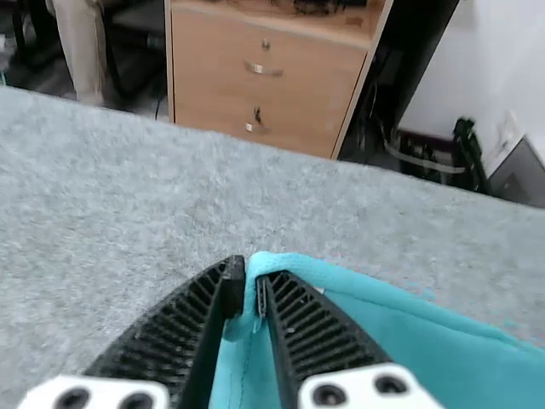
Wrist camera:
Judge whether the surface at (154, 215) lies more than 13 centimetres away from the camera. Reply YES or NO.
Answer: YES
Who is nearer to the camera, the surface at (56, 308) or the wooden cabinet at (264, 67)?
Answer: The surface at (56, 308)
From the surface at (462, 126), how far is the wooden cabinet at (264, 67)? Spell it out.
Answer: Seventy-one centimetres
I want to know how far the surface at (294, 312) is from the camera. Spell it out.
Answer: Ten centimetres
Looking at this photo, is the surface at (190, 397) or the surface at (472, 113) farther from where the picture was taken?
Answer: The surface at (472, 113)
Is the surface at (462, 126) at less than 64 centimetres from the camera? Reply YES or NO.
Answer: NO
